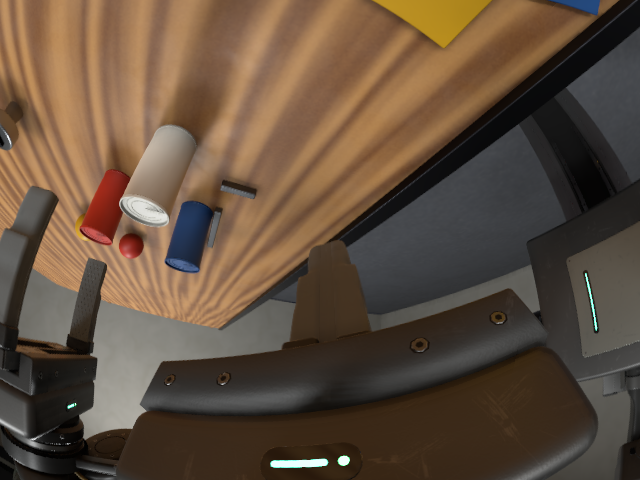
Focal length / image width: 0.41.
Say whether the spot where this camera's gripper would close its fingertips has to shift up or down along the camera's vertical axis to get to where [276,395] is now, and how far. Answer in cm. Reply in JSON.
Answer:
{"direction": "down", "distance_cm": 2.5}

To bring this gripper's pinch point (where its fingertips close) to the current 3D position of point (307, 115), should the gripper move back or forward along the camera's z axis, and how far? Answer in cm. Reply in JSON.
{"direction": "forward", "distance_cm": 8.8}

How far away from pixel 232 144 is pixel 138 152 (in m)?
0.14

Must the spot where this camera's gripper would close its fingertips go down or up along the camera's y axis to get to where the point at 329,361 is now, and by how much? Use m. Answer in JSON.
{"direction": "down", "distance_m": 0.019}

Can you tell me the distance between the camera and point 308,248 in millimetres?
518

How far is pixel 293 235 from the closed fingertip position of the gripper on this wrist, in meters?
0.32

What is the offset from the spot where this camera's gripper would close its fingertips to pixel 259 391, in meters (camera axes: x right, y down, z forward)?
(-0.021, 0.026, -0.097)

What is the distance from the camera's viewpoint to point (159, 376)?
0.215 feet

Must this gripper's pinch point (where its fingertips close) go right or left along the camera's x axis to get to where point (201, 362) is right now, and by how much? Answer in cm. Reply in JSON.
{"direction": "left", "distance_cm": 4.2}

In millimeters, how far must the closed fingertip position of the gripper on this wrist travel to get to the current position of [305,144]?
170

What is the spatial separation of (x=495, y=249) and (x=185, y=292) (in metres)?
2.82

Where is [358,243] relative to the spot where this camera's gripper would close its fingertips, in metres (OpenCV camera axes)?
(0.347, 0.022, 2.258)

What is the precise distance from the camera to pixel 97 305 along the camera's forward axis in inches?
6.80

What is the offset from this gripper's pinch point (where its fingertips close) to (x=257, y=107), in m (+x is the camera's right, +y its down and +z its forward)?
(-0.067, -0.139, 0.079)

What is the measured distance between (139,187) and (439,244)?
2522mm

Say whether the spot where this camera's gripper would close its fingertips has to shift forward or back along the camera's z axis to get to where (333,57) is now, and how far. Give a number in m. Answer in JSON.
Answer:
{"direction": "forward", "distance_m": 0.030}

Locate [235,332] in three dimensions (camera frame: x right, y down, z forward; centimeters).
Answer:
(-139.3, 152.5, 403.7)

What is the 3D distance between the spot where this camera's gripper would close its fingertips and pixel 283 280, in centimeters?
53.3

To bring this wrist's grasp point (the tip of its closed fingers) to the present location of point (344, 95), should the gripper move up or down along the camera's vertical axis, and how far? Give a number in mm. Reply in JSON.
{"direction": "up", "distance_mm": 143}

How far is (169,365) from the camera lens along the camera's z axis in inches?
2.74
